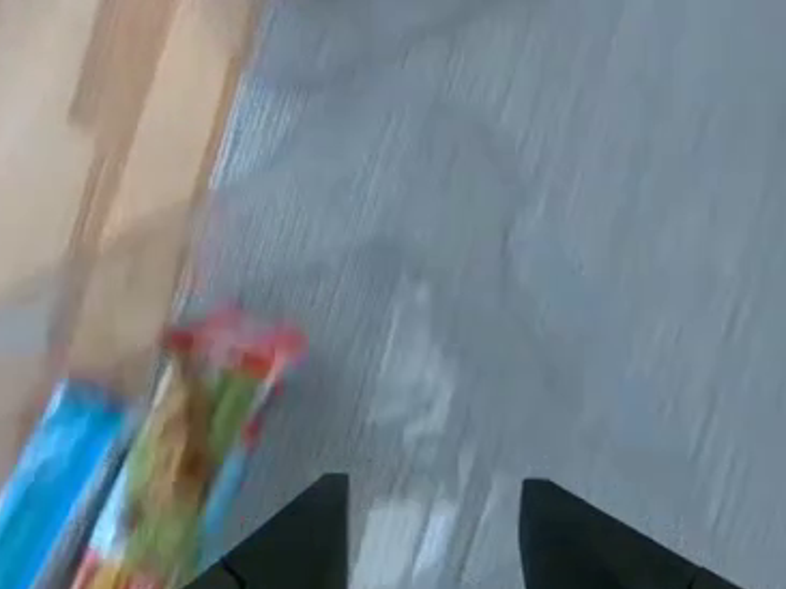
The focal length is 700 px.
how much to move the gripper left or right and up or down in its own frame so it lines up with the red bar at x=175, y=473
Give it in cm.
8.0 left, then 5.0 down
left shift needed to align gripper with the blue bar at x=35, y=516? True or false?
true
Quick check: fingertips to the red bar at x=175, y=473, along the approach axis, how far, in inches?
4.4
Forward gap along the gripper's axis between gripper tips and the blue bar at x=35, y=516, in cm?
11.1
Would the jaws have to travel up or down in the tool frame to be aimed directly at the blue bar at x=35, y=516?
down
